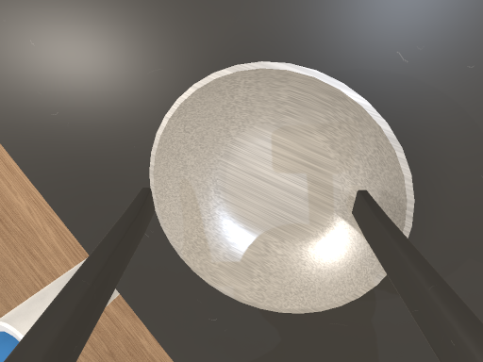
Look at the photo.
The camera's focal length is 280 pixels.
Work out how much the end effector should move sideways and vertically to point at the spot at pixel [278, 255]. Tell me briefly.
Just 0.020 m right and 0.062 m down.
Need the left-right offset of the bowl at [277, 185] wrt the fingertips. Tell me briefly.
Close to 0.017 m right.
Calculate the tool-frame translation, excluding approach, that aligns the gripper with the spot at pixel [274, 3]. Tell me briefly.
Move the gripper 0.011 m right and 0.088 m up.
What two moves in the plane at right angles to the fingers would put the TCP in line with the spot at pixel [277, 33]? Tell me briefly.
Jog 0.013 m right and 0.074 m up.
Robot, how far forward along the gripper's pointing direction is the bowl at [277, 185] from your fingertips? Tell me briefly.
Close to 0.037 m.
